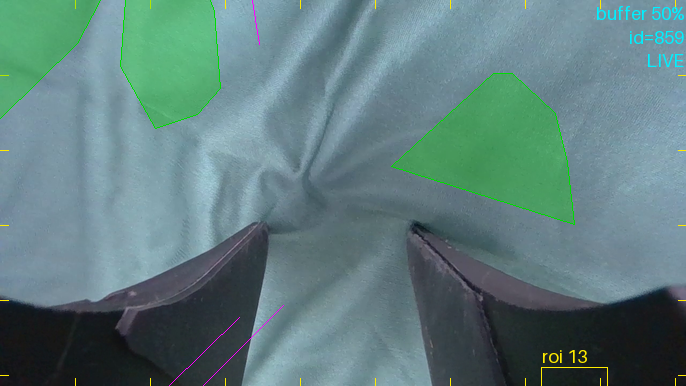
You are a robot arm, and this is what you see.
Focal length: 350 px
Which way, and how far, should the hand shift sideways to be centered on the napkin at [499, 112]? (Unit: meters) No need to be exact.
0.06 to the right
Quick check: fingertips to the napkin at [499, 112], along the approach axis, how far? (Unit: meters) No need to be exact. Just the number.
0.03
